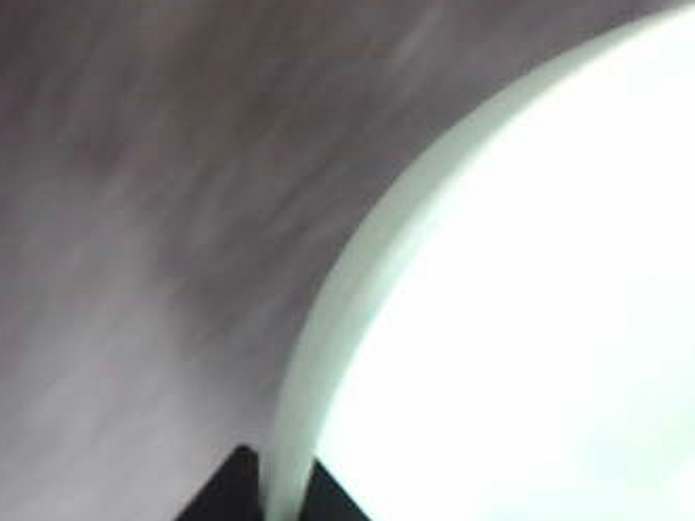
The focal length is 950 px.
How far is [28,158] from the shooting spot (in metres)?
0.17

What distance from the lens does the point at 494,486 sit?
0.470 ft

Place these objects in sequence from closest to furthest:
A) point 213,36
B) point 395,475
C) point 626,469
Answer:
point 395,475
point 626,469
point 213,36

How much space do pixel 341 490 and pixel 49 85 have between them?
0.318ft

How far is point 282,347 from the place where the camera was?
190 millimetres

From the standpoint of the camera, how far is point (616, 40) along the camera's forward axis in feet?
0.31

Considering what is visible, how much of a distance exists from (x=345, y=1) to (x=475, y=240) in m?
0.08

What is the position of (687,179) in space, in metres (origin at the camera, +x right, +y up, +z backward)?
(0.047, 0.011, -0.136)

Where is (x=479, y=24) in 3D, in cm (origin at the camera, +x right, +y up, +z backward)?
(2.8, 5.0, -20.3)

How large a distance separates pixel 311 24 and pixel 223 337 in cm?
6.4

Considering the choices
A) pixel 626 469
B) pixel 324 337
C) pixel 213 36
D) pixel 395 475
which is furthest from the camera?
pixel 213 36

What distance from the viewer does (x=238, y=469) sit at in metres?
0.11

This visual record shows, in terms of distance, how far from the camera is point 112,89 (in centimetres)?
17.1

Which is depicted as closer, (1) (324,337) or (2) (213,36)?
(1) (324,337)

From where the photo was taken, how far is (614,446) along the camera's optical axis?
0.15 m

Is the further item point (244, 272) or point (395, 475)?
point (244, 272)

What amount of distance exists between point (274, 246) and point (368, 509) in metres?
0.07

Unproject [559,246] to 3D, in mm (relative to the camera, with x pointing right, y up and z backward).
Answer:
(29, 2, -135)

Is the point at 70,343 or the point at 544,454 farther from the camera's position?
the point at 70,343

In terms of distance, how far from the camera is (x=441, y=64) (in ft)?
0.66

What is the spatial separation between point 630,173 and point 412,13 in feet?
0.26

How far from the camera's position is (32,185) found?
166 millimetres
